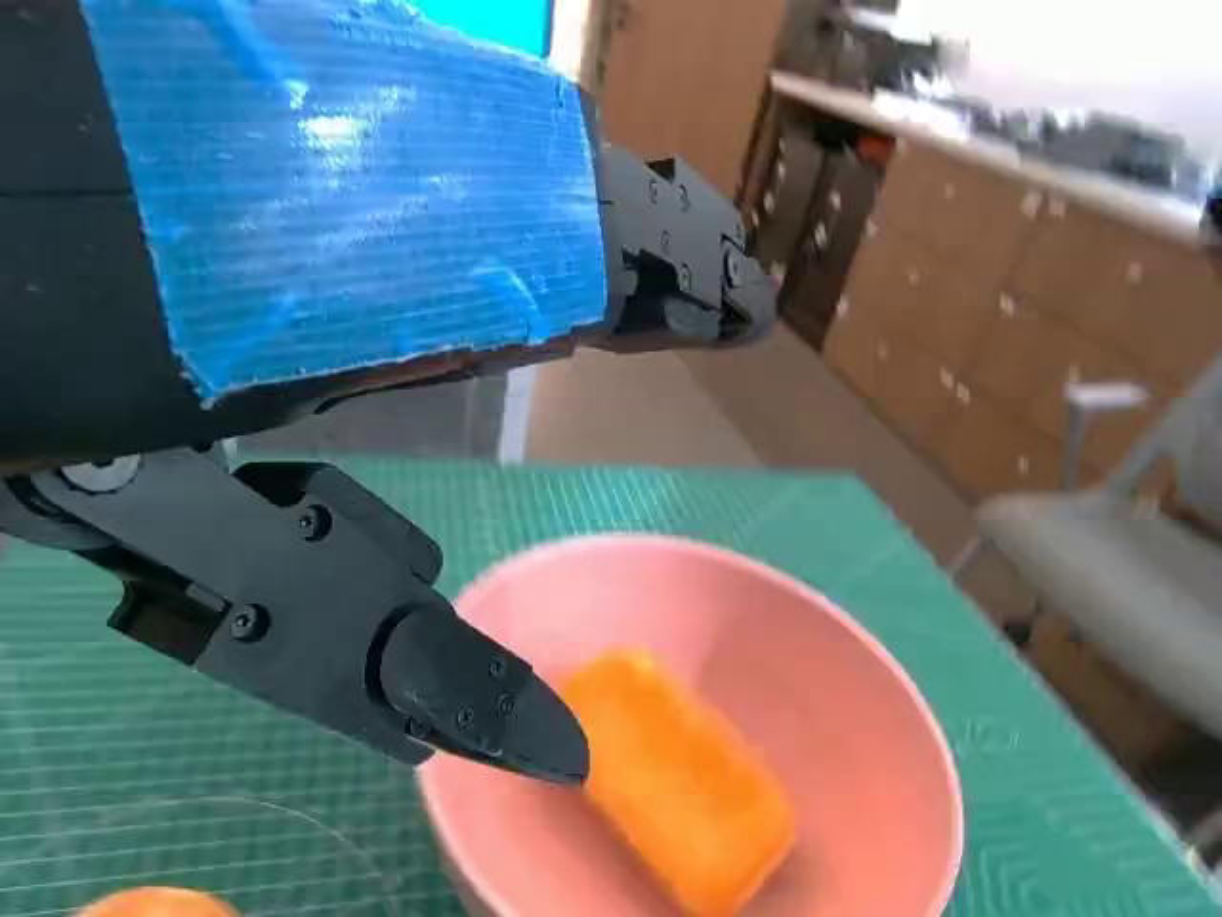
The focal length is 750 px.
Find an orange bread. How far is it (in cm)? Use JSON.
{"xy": [680, 784], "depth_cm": 27.7}
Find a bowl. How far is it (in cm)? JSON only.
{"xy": [808, 686], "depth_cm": 33.6}
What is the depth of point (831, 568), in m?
0.52
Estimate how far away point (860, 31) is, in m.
2.74
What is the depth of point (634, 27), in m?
3.29
